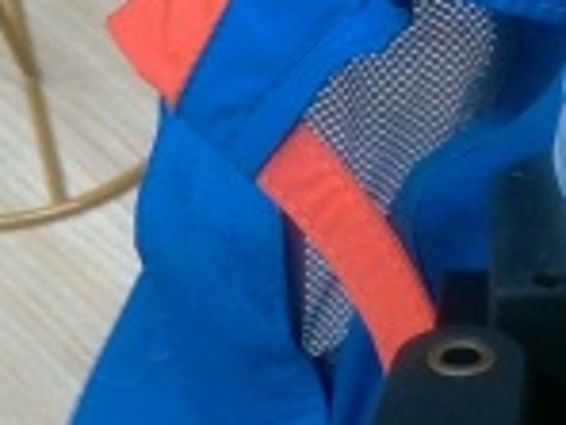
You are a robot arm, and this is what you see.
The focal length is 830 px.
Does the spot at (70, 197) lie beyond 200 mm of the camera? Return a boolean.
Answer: true
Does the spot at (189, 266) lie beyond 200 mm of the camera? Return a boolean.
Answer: false
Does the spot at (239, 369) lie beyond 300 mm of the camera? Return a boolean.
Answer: false
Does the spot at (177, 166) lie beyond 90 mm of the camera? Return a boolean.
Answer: true
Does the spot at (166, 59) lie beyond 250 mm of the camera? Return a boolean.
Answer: false
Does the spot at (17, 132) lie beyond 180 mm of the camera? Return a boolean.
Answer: true
